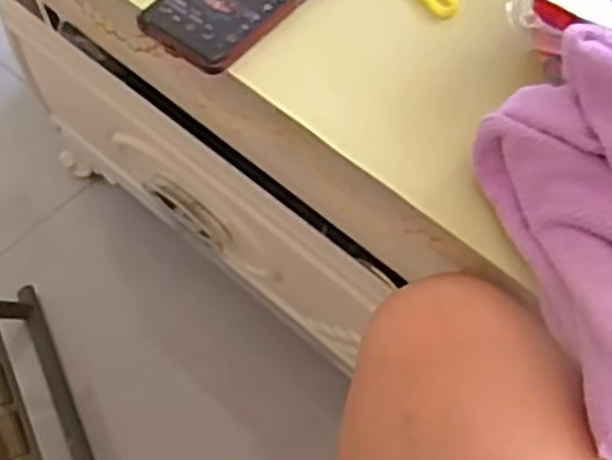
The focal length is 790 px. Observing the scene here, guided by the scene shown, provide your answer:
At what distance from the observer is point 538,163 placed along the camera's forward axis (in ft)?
1.399

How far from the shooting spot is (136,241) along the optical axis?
4.247 feet

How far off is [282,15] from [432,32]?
10.5cm

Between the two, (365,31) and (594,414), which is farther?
(365,31)

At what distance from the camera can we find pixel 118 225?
1.293 meters

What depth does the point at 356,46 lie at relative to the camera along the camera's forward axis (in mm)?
538

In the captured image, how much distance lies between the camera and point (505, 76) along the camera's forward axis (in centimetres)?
51.9

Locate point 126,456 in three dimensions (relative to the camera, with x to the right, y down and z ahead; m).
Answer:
(-0.250, 0.316, 1.117)

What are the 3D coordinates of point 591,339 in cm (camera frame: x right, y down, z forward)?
(14.5, 5.5, 39.8)

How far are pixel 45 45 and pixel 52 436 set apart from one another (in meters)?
0.473

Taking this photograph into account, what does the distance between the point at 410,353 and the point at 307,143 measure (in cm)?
16.5

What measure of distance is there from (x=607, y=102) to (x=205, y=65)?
0.828 ft

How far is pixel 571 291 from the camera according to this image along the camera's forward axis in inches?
16.01

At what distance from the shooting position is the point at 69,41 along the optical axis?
2.582ft

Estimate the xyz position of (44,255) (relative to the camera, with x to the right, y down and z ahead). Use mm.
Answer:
(-416, 41, 1275)

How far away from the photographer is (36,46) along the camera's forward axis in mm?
817

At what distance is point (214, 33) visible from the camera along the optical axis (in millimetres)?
526

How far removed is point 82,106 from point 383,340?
1.713 feet

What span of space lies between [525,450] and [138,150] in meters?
0.526

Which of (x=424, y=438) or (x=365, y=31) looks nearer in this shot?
(x=424, y=438)
